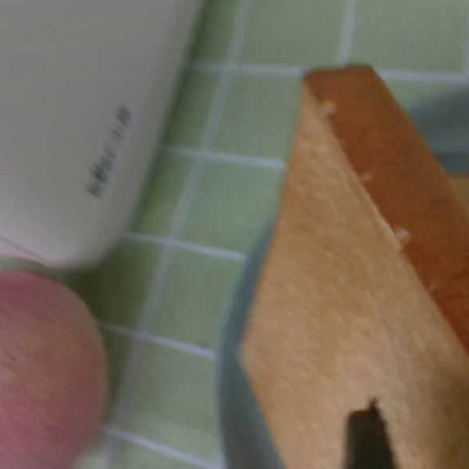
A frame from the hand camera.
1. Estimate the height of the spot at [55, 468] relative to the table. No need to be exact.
Approx. 3 centimeters
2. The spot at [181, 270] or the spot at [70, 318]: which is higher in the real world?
The spot at [70, 318]
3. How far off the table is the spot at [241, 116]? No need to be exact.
Approx. 0 centimeters
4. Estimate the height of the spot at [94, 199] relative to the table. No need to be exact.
Approx. 5 centimeters
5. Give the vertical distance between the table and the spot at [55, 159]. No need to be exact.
Approx. 7 centimeters
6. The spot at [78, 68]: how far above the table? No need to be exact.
Approx. 7 centimeters
